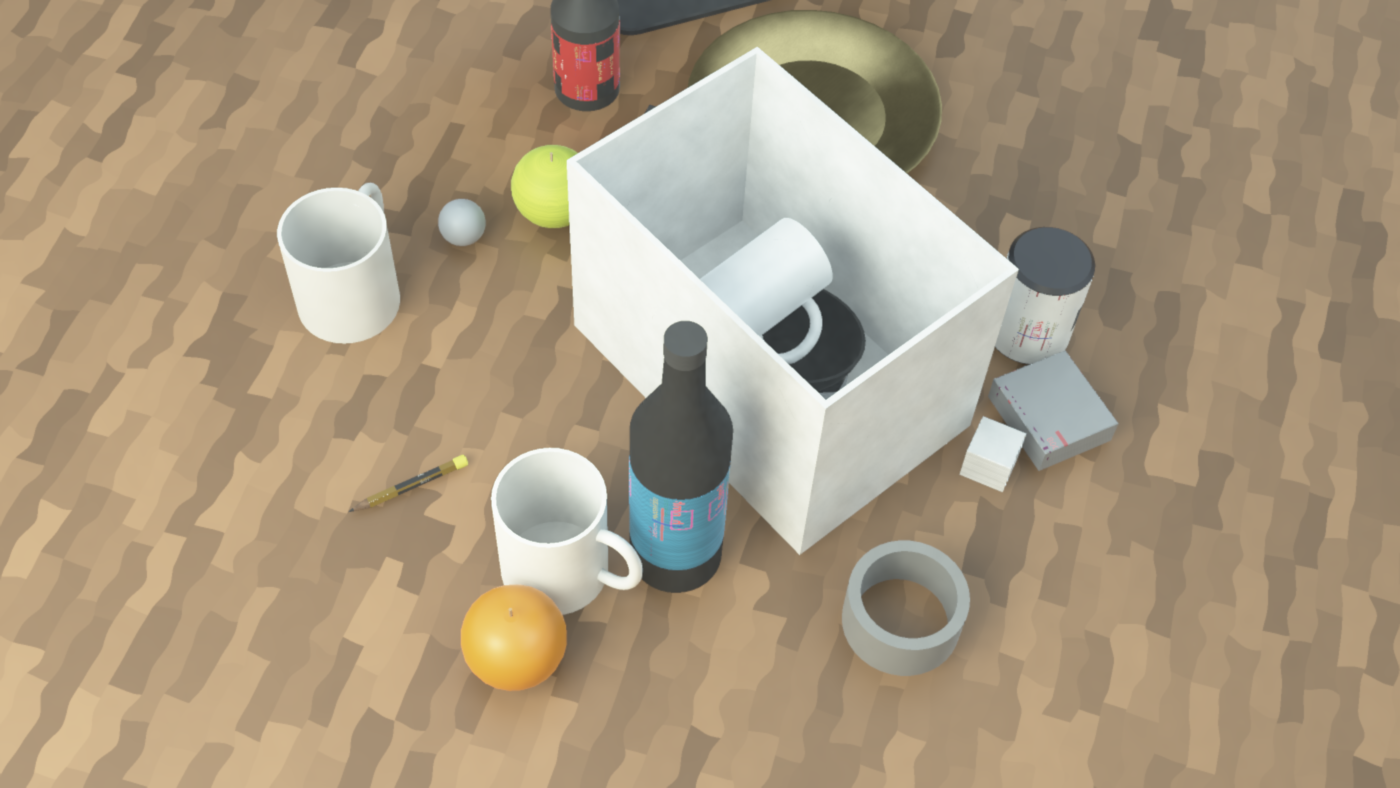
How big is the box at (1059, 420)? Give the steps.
Physical size: about 8.9 cm
Endpoints: (1023, 367), (1081, 452)
Size in the image = sqrt((1081 - 1023)^2 + (452 - 367)^2) = 103 px
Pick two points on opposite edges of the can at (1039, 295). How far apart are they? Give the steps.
Physical size: about 12.4 cm
Endpoints: (1018, 361), (1062, 229)
Size in the image = sqrt((1062 - 1018)^2 + (361 - 229)^2) = 139 px
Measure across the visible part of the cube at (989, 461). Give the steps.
Physical size: about 5.1 cm
Endpoints: (981, 482), (1004, 425)
Size in the image = sqrt((1004 - 981)^2 + (482 - 425)^2) = 61 px
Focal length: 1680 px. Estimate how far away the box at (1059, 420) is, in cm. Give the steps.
Depth = focal length * physical size / size in the image = 1680 * 8.9 / 103 = 145.2 cm
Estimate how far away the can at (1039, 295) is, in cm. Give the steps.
Depth = focal length * physical size / size in the image = 1680 * 12.4 / 139 = 149.9 cm
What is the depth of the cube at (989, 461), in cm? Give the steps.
Depth = focal length * physical size / size in the image = 1680 * 5.1 / 61 = 140.5 cm
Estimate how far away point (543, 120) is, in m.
1.64
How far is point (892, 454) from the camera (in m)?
1.37
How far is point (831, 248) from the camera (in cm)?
147.4
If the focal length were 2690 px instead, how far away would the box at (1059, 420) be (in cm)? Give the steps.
Depth = focal length * physical size / size in the image = 2690 * 8.9 / 103 = 232.4 cm
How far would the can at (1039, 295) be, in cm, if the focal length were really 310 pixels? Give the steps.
Depth = focal length * physical size / size in the image = 310 * 12.4 / 139 = 27.7 cm
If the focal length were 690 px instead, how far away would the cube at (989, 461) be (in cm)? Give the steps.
Depth = focal length * physical size / size in the image = 690 * 5.1 / 61 = 57.7 cm
